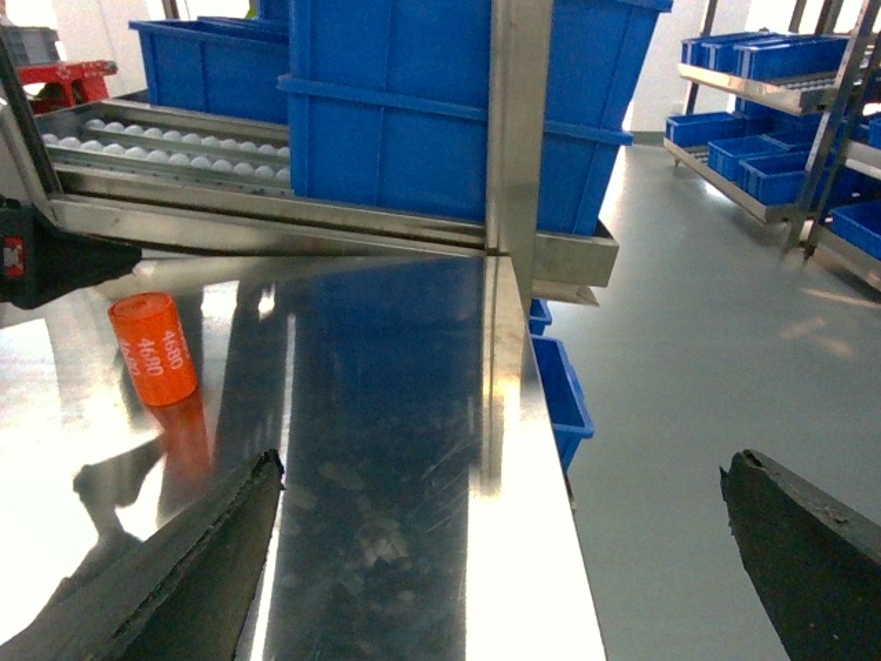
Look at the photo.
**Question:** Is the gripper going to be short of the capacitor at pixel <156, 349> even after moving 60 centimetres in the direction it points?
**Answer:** No

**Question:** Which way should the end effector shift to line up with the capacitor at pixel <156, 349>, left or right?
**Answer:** left

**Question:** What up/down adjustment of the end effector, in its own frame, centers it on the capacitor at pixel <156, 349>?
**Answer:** 15.0 centimetres down

